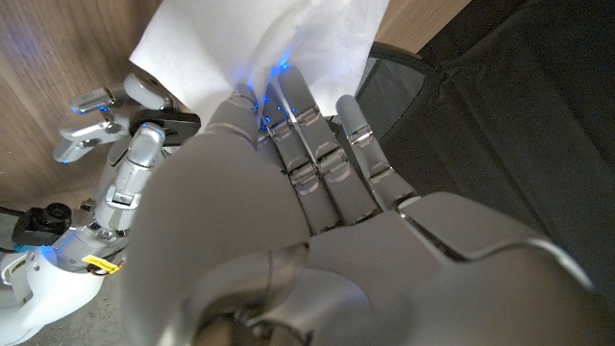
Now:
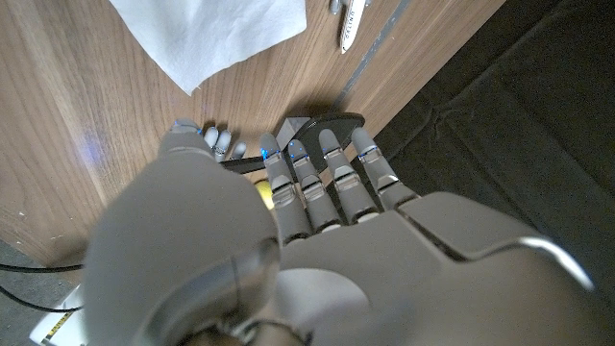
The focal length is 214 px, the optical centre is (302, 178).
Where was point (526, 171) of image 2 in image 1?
[529, 141]
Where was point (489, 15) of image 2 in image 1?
out of view
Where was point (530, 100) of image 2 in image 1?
[552, 59]
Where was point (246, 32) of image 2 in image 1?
out of view
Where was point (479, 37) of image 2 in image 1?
out of view
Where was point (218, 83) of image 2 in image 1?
out of view
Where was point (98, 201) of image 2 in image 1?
[41, 134]
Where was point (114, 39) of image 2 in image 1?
out of view
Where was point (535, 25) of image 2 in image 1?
out of view
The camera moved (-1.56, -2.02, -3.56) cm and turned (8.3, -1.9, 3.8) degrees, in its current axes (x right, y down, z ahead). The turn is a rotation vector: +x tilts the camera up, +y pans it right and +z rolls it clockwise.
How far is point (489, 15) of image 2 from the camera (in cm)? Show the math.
Same point in image 1: out of view, so can't triangulate
Estimated depth ≈ 39.0 cm
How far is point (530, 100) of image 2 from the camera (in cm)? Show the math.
Same point in image 1: (552, 59)
Lens distortion: small, but non-square pixels can throw off triangulation
Estimated depth ≈ 37.2 cm
